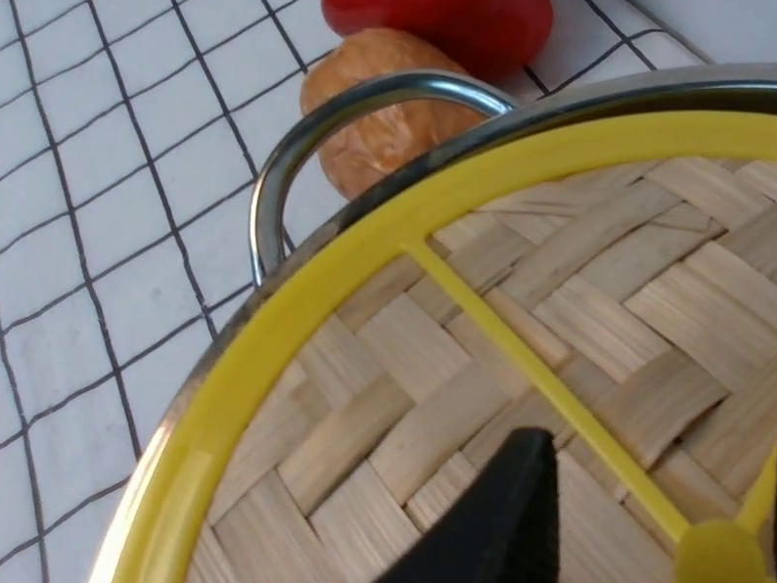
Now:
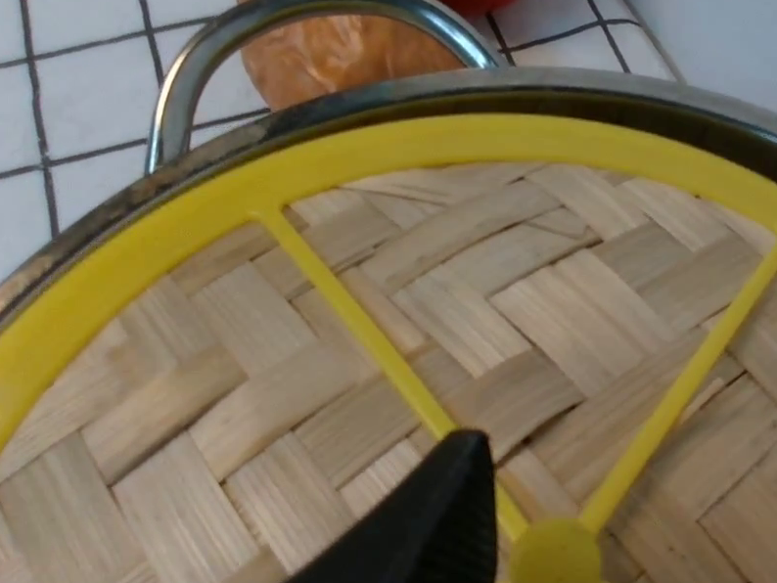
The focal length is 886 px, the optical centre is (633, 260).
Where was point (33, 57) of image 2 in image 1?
[177, 229]
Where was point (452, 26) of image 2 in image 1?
[476, 91]
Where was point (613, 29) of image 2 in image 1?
[638, 43]
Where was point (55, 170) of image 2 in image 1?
[213, 314]
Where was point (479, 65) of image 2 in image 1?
[501, 113]
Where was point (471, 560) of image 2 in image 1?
on the gripper
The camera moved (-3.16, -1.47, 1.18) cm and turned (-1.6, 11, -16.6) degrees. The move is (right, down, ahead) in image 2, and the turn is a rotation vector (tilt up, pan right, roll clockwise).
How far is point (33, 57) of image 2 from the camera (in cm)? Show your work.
Same point in image 1: (177, 229)
Lens distortion: small
Corrected for the turn = (177, 229) rotated by (1.6, -11, 16.6) degrees = (-28, 26)
Shift in x = -28 - 33 = -61 px
Pixels from centre = -28 - 633 = -661 px
Depth = (focal length · move right - pixels from centre · move ahead) / shift = (886 · (-3.16) - (-661) · 1.18) / (-61) = (-2799.76 - (-779.98)) / (-61) = -2019.78 / (-61) = 33.1 cm
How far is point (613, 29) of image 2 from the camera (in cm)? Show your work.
Same point in image 1: (638, 43)
Lens distortion: small
Corrected for the turn = (638, 43) rotated by (1.6, -11, 16.6) degrees = (535, 0)
Shift in x = 535 - 613 = -78 px
Pixels from centre = 535 - 633 = -98 px
Depth = (focal length · move right - pixels from centre · move ahead) / shift = (886 · (-3.16) - (-98) · 1.18) / (-78) = (-2799.76 - (-115.64)) / (-78) = -2684.12 / (-78) = 34.4 cm
